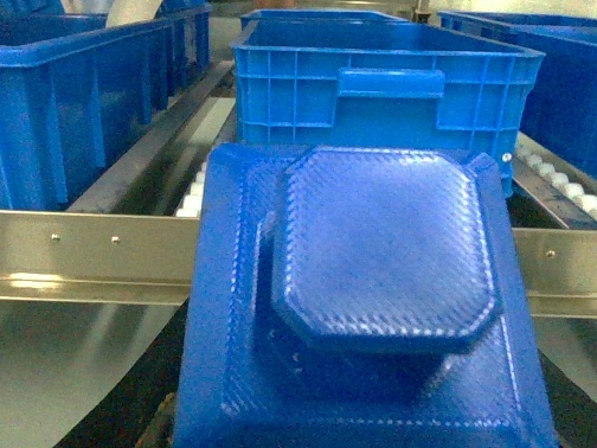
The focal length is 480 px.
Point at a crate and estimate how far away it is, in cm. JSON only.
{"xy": [378, 102], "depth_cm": 48.8}
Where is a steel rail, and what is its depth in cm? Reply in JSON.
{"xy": [47, 250], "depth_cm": 46.6}
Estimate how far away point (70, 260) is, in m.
0.472
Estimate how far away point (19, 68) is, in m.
0.404
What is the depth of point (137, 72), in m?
0.703
